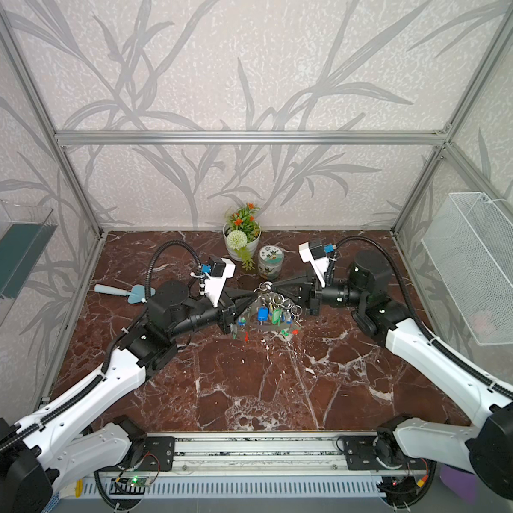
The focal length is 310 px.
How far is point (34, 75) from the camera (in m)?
0.84
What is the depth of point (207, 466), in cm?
74.0
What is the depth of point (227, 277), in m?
0.61
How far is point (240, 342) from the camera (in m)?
0.94
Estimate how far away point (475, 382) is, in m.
0.45
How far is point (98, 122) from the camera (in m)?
0.95
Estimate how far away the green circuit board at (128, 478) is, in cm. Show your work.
Real size ≈ 7.7 cm
Opposite edges: (111, 478), (146, 478)
Size in the image = 146 - 111 = 35 px
Depth = focal length · real size / size in the image = 310 · 7.7 / 35 = 68.2 cm
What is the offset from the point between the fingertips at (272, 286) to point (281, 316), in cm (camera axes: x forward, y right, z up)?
1.0, 1.9, -6.8
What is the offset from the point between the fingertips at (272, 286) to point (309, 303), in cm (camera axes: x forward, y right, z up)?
-5.5, 6.7, -2.8
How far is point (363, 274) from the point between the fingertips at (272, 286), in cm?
18.9
